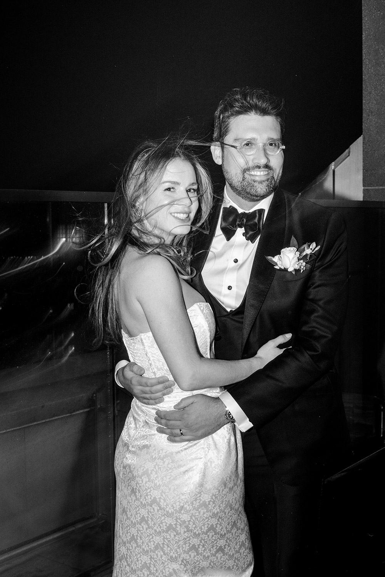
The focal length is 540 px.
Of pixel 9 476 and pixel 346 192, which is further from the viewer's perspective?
pixel 346 192

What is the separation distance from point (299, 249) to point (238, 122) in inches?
18.9

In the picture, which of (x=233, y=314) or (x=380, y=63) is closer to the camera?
(x=233, y=314)

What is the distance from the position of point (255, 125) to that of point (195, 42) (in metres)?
0.36

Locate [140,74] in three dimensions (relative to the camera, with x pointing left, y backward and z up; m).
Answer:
(0.17, -1.73, 0.69)

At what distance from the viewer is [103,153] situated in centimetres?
172

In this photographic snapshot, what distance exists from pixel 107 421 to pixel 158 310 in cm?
104

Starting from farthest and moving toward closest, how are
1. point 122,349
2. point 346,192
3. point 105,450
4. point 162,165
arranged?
point 346,192 → point 105,450 → point 122,349 → point 162,165

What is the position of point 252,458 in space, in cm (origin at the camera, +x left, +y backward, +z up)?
(-21, -191, -60)

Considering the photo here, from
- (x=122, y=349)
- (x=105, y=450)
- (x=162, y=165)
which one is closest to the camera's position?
(x=162, y=165)

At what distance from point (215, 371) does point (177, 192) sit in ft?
1.78

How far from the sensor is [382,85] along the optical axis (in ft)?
9.80

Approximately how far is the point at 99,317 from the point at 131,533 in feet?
2.24

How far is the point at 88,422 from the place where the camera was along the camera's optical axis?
2293mm

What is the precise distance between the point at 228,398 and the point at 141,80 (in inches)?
41.4

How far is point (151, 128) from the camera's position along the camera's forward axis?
178 cm

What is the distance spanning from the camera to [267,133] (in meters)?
1.83

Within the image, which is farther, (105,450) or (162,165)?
(105,450)

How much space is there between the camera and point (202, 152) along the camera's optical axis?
1.78 metres

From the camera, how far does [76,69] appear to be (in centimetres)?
161

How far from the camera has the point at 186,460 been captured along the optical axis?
162 centimetres

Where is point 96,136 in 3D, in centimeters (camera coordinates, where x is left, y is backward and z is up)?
(30, -168, 47)

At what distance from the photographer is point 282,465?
1.84 meters
